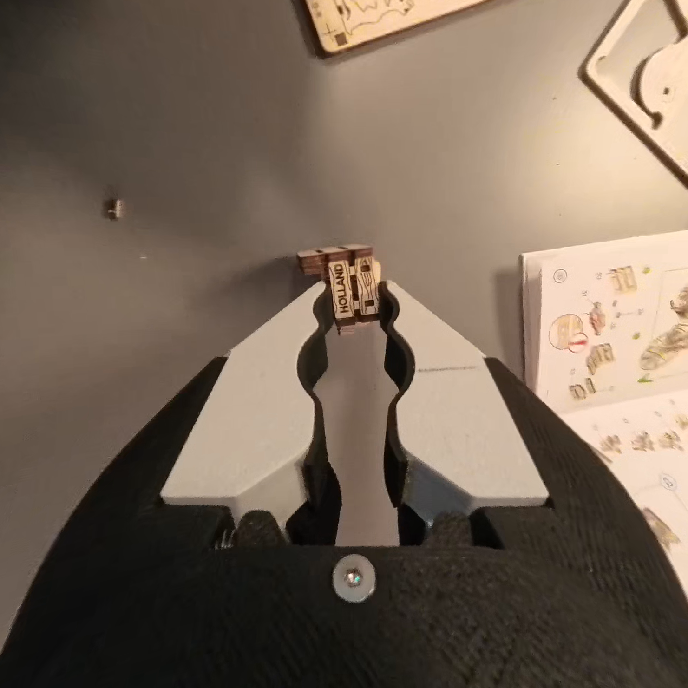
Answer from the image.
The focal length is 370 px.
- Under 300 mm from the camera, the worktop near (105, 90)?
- Yes
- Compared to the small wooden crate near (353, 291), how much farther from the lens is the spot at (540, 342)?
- 42 mm
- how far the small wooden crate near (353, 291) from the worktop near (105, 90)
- 121 mm
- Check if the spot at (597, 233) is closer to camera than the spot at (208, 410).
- No
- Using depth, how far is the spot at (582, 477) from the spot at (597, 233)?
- 160 mm
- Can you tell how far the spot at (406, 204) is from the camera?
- 163 mm
